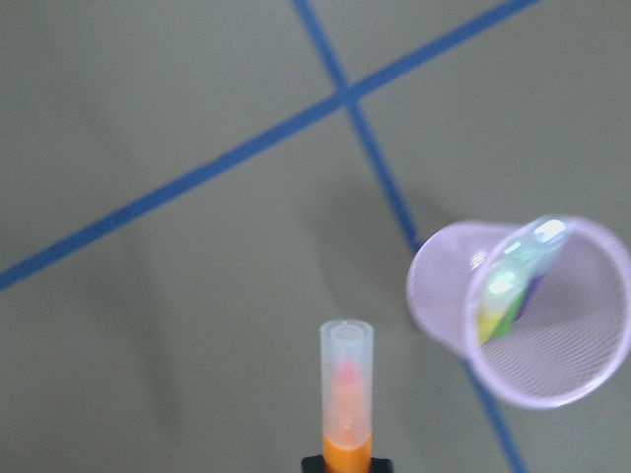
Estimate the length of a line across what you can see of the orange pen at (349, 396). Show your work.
Actual size ≈ 1.5 cm
Endpoints: (322, 396), (371, 396)
Apparent size = 371 - 322 = 49 px
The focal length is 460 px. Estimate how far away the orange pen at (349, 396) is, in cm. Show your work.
Distance = focal length * actual size / apparent size = 460 * 1.5 / 49 = 14.1 cm
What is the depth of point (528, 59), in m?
0.297
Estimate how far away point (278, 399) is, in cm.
30.2
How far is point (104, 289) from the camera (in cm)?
28.3
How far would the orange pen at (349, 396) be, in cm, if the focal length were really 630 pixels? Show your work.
Distance = focal length * actual size / apparent size = 630 * 1.5 / 49 = 19.3 cm
